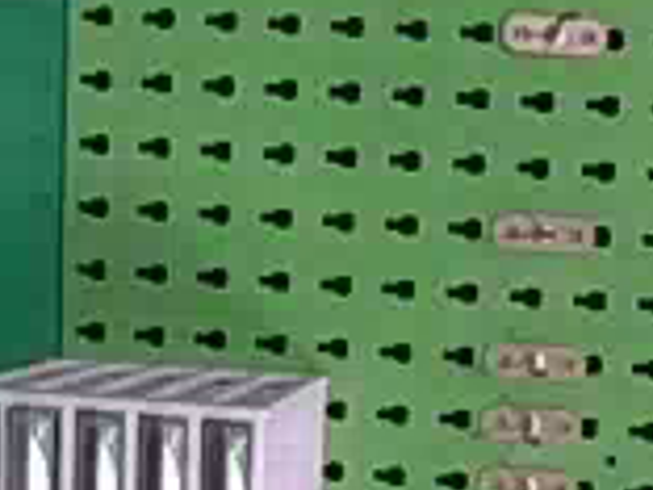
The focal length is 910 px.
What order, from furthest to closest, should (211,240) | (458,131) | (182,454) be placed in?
(211,240) > (458,131) > (182,454)

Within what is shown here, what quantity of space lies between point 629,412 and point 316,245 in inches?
11.05

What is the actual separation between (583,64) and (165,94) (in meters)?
0.330

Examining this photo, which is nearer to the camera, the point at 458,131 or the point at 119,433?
the point at 119,433

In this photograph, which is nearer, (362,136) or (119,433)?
(119,433)

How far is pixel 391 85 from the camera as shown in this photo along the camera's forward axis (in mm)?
716

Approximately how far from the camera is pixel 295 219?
2.412 ft

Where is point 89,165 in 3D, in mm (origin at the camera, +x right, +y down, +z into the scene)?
(-183, -62, 780)

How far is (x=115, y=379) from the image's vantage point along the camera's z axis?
688 millimetres

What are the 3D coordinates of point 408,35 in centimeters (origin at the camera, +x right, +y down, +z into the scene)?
(6.8, -16.8, 74.2)

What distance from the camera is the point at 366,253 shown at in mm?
723

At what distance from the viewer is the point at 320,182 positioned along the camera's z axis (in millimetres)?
732

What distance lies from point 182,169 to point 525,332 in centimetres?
30.1

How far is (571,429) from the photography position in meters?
0.682

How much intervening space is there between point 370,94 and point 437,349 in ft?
0.675

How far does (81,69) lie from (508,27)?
34.1 cm

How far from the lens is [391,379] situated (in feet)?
2.358

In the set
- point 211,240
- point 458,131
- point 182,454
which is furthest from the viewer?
point 211,240

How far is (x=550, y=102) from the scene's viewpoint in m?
0.712

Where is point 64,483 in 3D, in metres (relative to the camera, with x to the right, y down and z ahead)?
(-0.163, 0.153, 0.609)

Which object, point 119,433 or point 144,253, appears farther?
point 144,253

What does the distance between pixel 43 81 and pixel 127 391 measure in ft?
0.860

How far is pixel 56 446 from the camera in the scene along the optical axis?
61.7 centimetres
